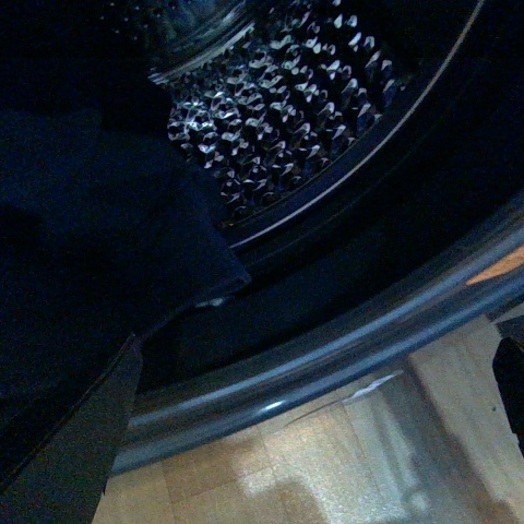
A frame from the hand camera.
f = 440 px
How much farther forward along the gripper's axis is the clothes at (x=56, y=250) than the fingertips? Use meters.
0.125
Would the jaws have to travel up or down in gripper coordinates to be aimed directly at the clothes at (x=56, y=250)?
down
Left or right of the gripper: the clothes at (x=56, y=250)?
left
